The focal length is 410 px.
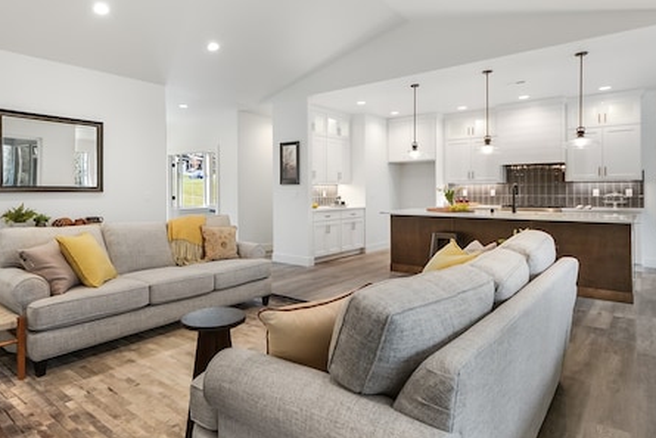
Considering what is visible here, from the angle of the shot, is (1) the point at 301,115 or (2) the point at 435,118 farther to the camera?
(2) the point at 435,118

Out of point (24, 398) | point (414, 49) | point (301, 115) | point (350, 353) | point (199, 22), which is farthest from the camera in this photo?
point (301, 115)

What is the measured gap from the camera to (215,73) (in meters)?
5.34

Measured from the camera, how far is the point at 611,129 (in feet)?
21.7

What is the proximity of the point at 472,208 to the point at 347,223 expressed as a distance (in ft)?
6.54

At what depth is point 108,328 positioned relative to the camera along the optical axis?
2.89 metres

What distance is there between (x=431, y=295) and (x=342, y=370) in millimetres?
352

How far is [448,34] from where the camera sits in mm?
4848

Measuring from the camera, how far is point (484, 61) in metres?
4.71

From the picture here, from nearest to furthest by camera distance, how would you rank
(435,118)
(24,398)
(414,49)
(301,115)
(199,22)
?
1. (24,398)
2. (199,22)
3. (414,49)
4. (301,115)
5. (435,118)

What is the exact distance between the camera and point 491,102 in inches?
276

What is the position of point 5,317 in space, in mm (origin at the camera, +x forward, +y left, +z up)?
(2469, 2063, -631)

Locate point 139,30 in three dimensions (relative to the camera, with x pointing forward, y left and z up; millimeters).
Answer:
(4067, 2005, 2004)

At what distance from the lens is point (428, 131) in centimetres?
777

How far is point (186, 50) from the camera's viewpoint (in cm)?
464

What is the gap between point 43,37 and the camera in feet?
12.4

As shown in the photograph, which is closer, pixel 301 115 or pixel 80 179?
pixel 80 179

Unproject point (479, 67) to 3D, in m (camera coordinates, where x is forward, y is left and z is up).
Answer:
(4.95, -1.75, 1.79)

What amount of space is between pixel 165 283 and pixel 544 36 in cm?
436

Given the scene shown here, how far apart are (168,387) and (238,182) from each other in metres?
5.06

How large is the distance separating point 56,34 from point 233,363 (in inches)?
163

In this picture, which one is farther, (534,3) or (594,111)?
(594,111)

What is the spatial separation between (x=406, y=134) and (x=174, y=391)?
664 centimetres
